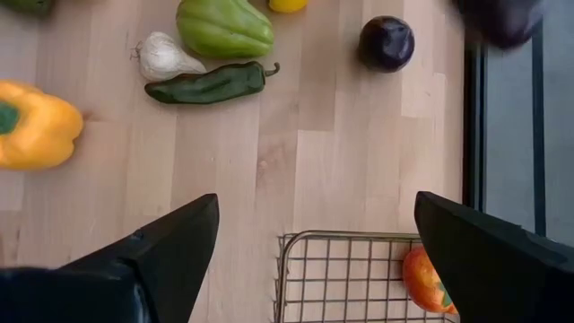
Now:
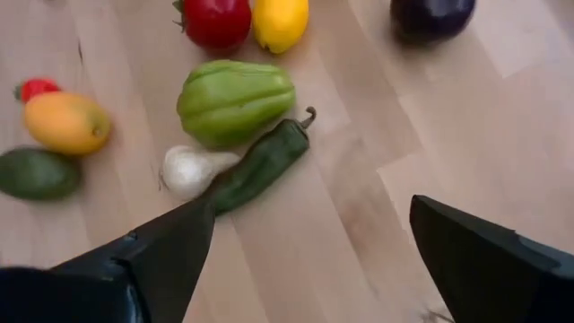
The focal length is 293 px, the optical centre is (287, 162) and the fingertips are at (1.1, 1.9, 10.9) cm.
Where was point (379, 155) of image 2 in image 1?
[304, 122]
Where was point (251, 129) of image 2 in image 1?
[228, 54]
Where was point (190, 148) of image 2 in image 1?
[173, 41]
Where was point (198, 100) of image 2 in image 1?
[200, 9]
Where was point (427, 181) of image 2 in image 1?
[324, 155]
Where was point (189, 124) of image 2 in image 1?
[183, 22]
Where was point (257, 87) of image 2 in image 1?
[249, 27]
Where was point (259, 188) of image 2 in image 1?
[212, 99]
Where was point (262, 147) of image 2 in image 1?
[229, 72]
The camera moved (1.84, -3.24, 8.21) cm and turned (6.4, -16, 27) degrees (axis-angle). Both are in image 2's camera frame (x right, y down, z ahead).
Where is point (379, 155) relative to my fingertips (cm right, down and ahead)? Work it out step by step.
Match in image 1: (304, 122)
Lens distortion: small
Without the rotation = (304, 122) rotated by (-6.4, 16, -27) degrees = (372, 130)
Parallax in y = 130 - 155 = -25 px
Pixels from centre = 130 - 162 = -32 px
Depth = (focal length * move down - pixels from centre * move ahead) / parallax = (293 * (-3.24) - (-32) * 8.21) / (-25) = (-949.32 - (-262.72)) / (-25) = -686.6 / (-25) = 27.5 cm
Right of the camera = (x - centre x) * depth / focal length = (379 - 287) * 27.5 / 293 = 8.6 cm
Down from the camera = (y - centre y) * depth / focal length = (155 - 162) * 27.5 / 293 = -0.7 cm
From the fingertips = (right, down, depth) - fingertips = (8.6, -0.7, 27.5) - (1.1, 1.9, 10.9) = (7.5, -2.6, 16.6) cm
Is that point where the fingertips would close? no
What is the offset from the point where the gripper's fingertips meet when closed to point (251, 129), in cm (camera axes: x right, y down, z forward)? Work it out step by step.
Match in image 1: (228, 54)
Lens distortion: small
Without the rotation = (228, 54) rotated by (-6.4, 16, -27) degrees = (276, 109)
Parallax in x = 276 - 251 = 25 px
Pixels from centre = 276 - 287 = -11 px
Depth = (focal length * move right - pixels from centre * move ahead) / parallax = (293 * 1.84 - (-11) * 8.21) / 25 = (539.12 - (-90.31)) / 25 = 629.43 / 25 = 25.2 cm
Right of the camera = (x - centre x) * depth / focal length = (251 - 287) * 25.2 / 293 = -3.1 cm
Down from the camera = (y - centre y) * depth / focal length = (129 - 162) * 25.2 / 293 = -2.8 cm
From the fingertips = (right, down, depth) - fingertips = (-3.1, -2.8, 25.2) - (1.1, 1.9, 10.9) = (-4.2, -4.7, 14.3) cm
Is that point where the fingertips would close? no
